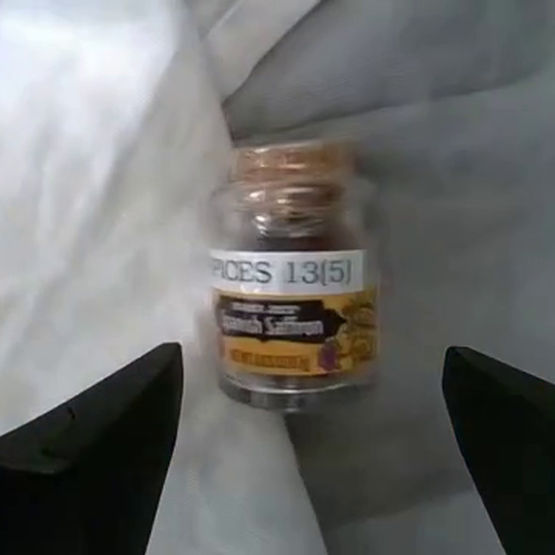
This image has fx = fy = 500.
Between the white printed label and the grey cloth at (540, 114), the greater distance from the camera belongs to the grey cloth.
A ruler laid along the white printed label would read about 3.5 cm.
